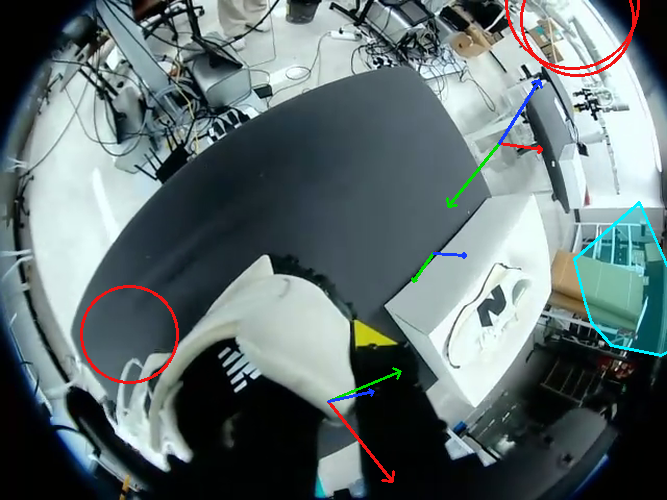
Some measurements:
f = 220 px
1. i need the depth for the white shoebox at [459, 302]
26.3 centimetres.
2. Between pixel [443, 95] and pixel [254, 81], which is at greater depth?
Pixel [443, 95].
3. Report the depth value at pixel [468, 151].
43.3 centimetres.
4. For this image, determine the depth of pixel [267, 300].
9.3 centimetres.
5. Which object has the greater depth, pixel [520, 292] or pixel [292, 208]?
Pixel [520, 292].
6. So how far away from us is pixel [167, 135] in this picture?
72.6 centimetres.
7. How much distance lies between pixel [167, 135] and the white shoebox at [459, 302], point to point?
126.3 centimetres.
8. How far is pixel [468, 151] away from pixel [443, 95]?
140.6 centimetres.
